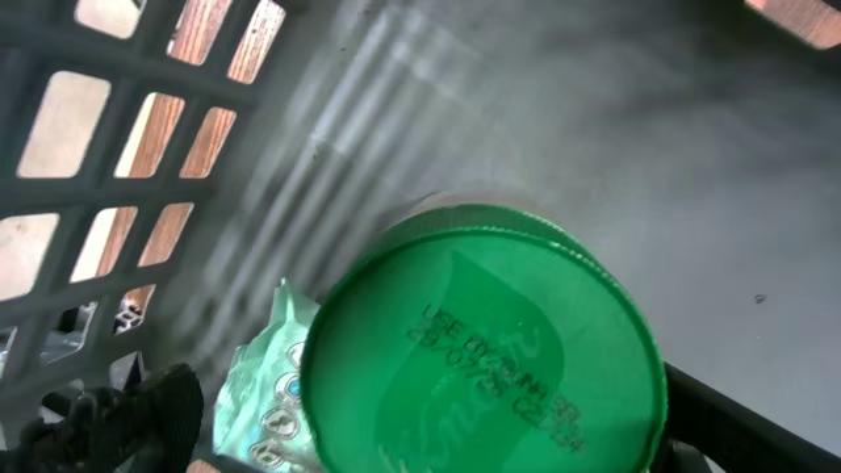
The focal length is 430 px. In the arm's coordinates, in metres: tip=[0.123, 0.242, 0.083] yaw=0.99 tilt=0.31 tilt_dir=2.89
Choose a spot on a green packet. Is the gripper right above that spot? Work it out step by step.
Green packet: pixel (260, 427)
Going straight down, the gripper lands at: (418, 387)
Error right in the picture ~ -0.061 m
Error up in the picture ~ -0.044 m
Picture right, in the arm's axes = (cos(yaw), sin(yaw)) = (cos(0.99), sin(0.99)) = (0.549, 0.836)
Picture up, in the arm's axes = (-sin(yaw), cos(yaw)) = (-0.836, 0.549)
Move = error right * picture right + error up * picture up = -0.061 * (0.549, 0.836) + (-0.044) * (-0.836, 0.549) = (0.003, -0.075) m
Goal = tip + move = (0.123, 0.242) + (0.003, -0.075) = (0.126, 0.167) m
Length of the move = sqrt(0.003**2 + (-0.075)**2) = 0.075 m
Lined up (within 0.02 m)? 0.075 >= 0.02, so no
